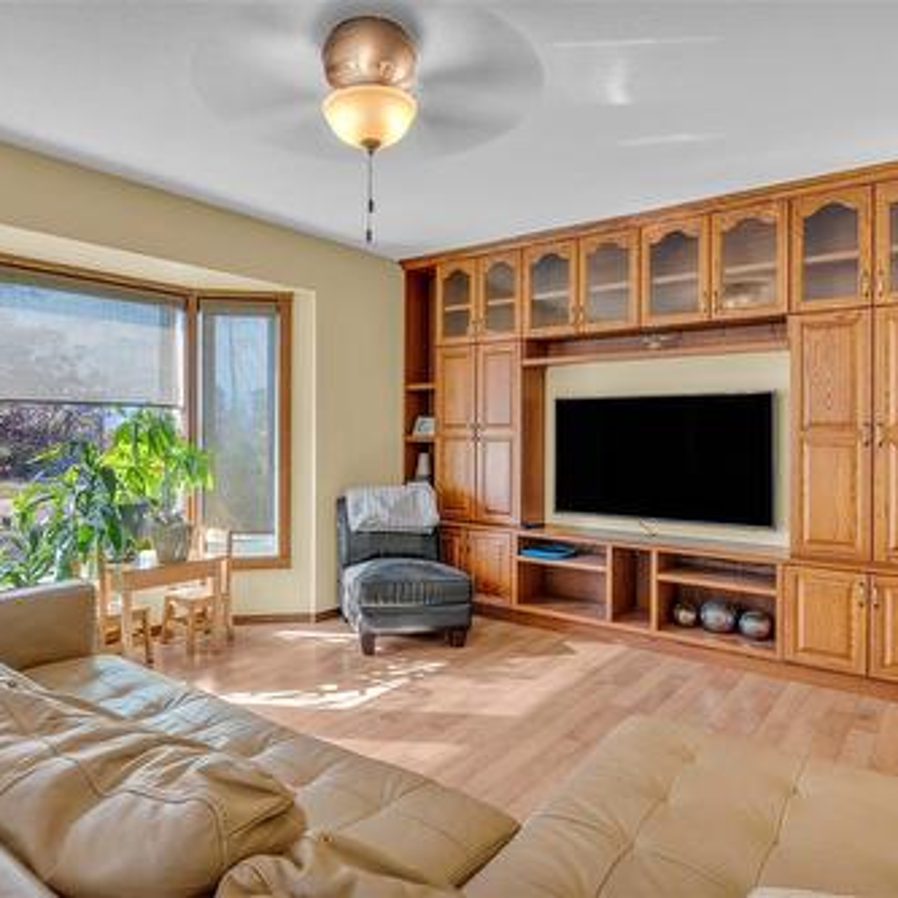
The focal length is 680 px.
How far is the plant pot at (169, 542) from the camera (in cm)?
375.0
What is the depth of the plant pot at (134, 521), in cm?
357.8
